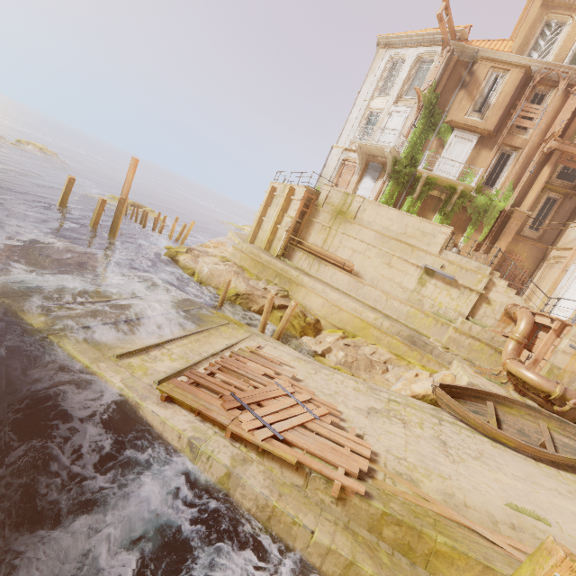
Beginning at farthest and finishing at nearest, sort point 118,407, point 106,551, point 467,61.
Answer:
1. point 467,61
2. point 118,407
3. point 106,551

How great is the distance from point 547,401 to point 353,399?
23.7 ft

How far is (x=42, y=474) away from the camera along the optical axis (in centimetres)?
542

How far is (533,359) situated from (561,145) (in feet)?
47.1

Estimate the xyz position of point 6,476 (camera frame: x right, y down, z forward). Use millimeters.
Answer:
(-5051, 3386, 5172)

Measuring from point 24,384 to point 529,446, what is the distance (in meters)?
13.8

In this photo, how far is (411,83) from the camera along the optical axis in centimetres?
2127

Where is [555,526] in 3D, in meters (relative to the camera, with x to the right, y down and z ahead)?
(5.90, 5.25, 6.35)

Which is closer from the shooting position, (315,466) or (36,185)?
(315,466)

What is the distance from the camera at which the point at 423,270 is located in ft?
51.6

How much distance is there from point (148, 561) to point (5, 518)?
2379 mm

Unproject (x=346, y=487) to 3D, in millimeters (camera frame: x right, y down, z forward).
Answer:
(1168, 4010, 5793)

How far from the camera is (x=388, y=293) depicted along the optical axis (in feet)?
53.6

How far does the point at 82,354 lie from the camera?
24.9 feet

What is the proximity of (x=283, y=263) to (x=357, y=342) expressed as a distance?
7.03m

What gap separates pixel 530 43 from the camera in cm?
1803

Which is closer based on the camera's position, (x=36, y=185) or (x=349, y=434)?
(x=349, y=434)

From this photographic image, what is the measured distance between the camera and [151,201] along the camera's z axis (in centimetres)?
4988

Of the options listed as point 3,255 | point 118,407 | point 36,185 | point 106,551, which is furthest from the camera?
point 36,185

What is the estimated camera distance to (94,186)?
127 feet

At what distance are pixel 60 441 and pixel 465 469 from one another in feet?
31.7

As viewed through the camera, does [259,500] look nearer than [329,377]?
Yes

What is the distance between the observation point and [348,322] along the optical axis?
51.0 feet
